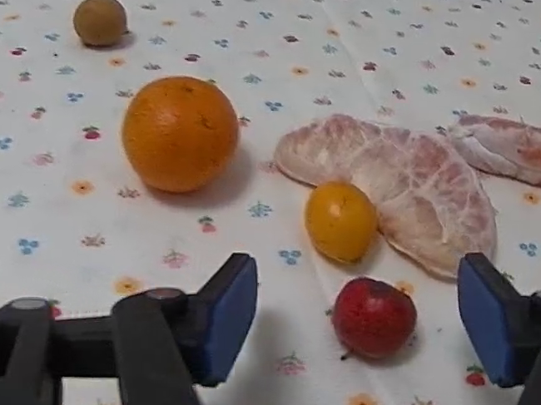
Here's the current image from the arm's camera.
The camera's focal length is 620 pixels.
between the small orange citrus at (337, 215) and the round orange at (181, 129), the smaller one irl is the small orange citrus.
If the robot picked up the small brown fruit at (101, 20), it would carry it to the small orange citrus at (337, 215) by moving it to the right in the frame.
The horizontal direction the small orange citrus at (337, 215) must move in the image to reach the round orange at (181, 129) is left.
